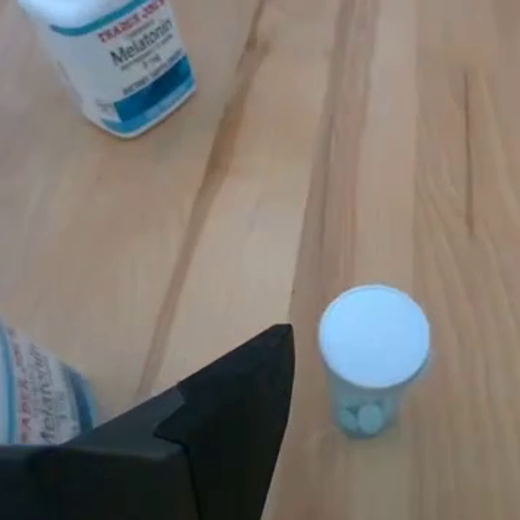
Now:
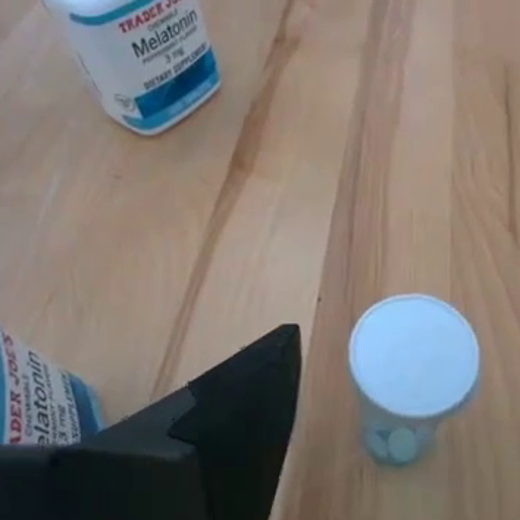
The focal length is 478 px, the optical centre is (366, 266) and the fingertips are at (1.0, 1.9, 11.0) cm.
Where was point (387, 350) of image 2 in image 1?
[353, 334]
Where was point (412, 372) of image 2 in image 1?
[372, 351]
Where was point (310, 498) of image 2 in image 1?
[288, 473]
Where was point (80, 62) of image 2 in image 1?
[59, 68]
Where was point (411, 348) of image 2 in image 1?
[372, 331]
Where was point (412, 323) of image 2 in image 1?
[374, 310]
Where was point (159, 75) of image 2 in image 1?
[137, 81]
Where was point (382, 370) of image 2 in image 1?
[349, 351]
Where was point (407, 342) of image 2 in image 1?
[368, 326]
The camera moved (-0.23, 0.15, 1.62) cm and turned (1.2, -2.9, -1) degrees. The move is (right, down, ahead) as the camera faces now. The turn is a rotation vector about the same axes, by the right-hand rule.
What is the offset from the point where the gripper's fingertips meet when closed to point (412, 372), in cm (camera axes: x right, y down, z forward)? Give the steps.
Same point in image 1: (372, 351)
Lens distortion: small
Without the rotation = (372, 351) rotated by (-1.2, 2.9, 1) degrees = (395, 362)
Shift in x = 395 - 412 = -17 px
Pixels from centre = 395 - 366 = 29 px
Depth = (focal length * move right - pixels from centre * move ahead) / shift = (478 * (-0.23) - 29 * 1.62) / (-17) = (-109.94 - 46.98) / (-17) = -156.92 / (-17) = 9.2 cm
Right of the camera = (x - centre x) * depth / focal length = (412 - 366) * 9.2 / 478 = 0.9 cm
Down from the camera = (y - centre y) * depth / focal length = (372 - 266) * 9.2 / 478 = 2.0 cm
Offset = (right, down, depth) - fingertips = (0.9, 2.0, 9.2) - (1.0, 1.9, 11.0) = (-0.1, 0.1, -1.8) cm
Is that point where the fingertips would close? yes
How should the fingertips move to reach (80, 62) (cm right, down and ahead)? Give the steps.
Same point in image 1: (59, 68)
Lens distortion: small
Without the rotation = (59, 68) rotated by (-1.2, 2.9, 1) degrees = (98, 80)
Shift in x = 98 - 80 = 18 px
Pixels from centre = 98 - 366 = -268 px
Depth = (focal length * move right - pixels from centre * move ahead) / shift = (478 * (-0.23) - (-268) * 1.62) / 18 = (-109.94 - (-434.16)) / 18 = 324.22 / 18 = 18.0 cm
Right of the camera: about -11.0 cm
Down from the camera: about -7.8 cm
Offset = (right, down, depth) - fingertips = (-11.0, -7.8, 18.0) - (1.0, 1.9, 11.0) = (-12.0, -9.7, 7.0) cm
Is that point where the fingertips would close? no
